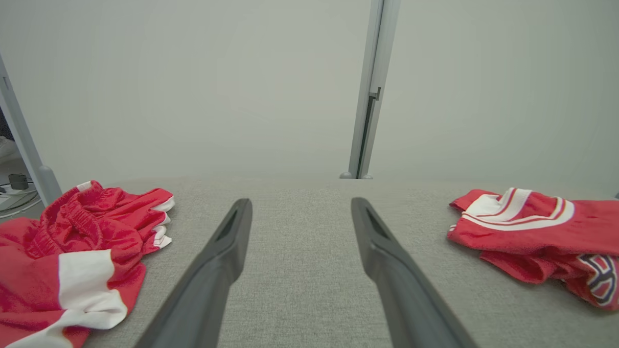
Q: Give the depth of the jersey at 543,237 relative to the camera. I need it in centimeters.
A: 23.3 cm
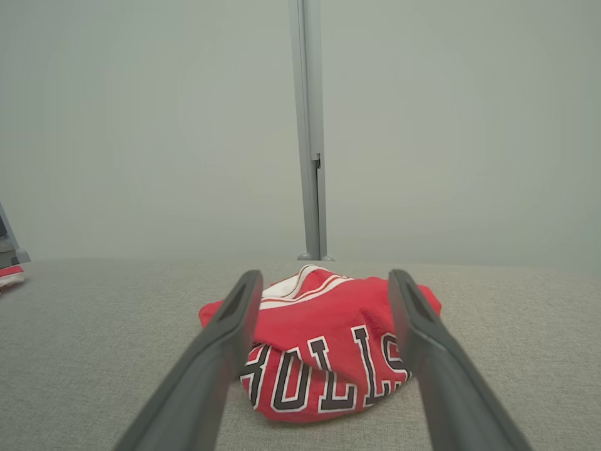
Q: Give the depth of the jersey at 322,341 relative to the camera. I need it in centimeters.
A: 20.5 cm
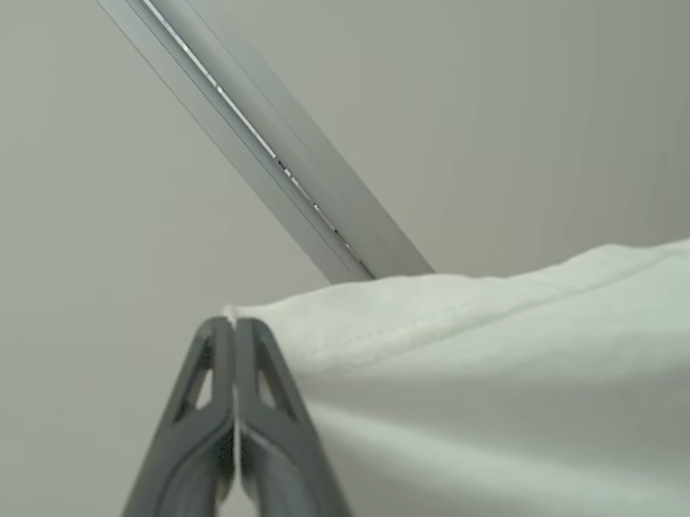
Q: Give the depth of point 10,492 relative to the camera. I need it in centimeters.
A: 32.3 cm
